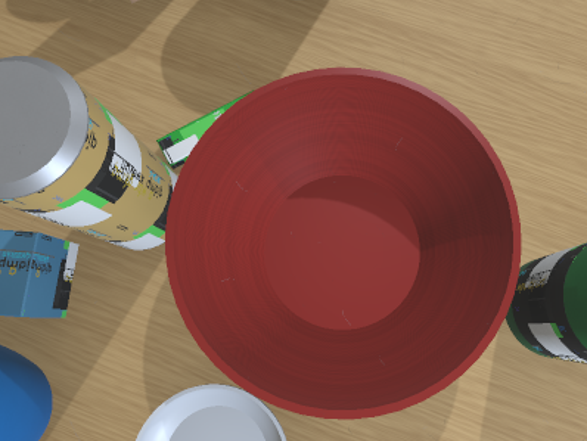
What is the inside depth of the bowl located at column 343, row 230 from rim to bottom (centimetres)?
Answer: 6.4
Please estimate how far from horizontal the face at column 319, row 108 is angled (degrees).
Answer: 65
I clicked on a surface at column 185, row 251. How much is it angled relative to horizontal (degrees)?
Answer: 72
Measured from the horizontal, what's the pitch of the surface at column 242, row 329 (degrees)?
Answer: 63
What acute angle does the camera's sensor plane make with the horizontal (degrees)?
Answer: 12
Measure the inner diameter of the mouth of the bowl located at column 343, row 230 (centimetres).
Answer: 15.6
